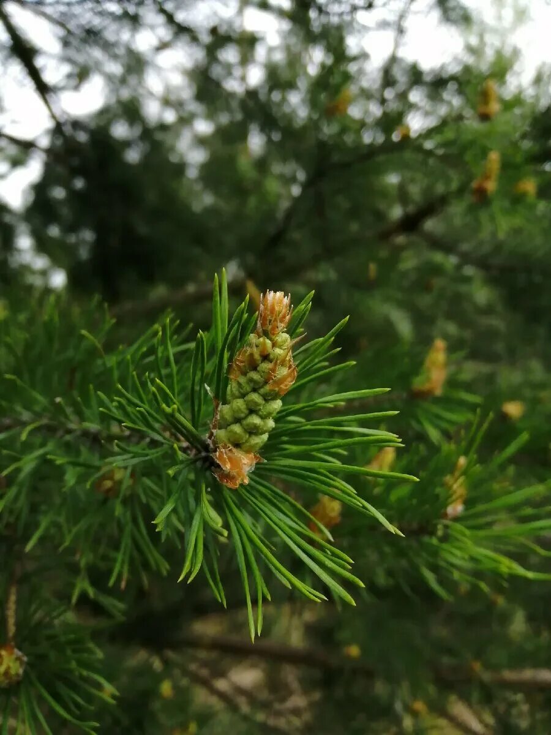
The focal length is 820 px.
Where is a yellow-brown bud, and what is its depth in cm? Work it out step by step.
Position in the image: (433, 371)
Edge pixels: (425, 397), (443, 339)
Apparent span = √((443 − 425)² + (397 − 339)²) = 61 px
True span ≈ 2.7 cm
Distance from the camera = focal length × true span ÷ apparent span = 820 × 2.7 ÷ 61 = 36.3 cm
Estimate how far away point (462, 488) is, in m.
0.297
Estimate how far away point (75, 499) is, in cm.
30.7
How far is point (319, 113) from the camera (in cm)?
46.9
